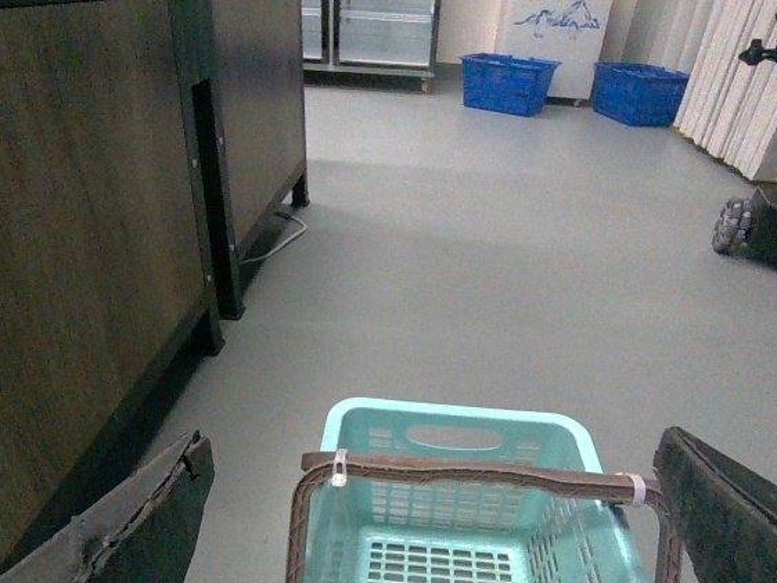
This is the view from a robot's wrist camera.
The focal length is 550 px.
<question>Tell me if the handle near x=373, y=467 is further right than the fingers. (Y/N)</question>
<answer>N.</answer>
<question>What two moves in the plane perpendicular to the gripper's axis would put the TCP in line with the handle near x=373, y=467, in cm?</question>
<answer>1.1 cm left, then 20.8 cm down.</answer>
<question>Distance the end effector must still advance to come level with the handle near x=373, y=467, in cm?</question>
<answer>21.6 cm.</answer>
